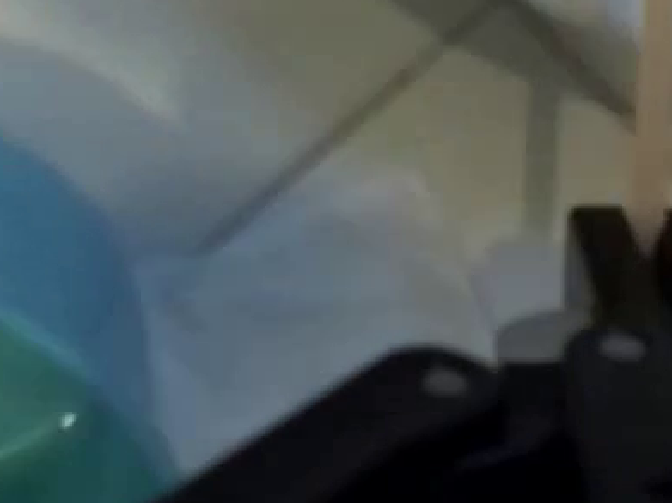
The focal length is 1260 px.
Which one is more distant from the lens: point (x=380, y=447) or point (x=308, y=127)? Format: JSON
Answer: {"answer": "point (x=308, y=127)"}
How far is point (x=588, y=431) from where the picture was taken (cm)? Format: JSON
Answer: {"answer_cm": 10.8}
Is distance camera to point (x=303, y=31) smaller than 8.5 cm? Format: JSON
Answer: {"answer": false}
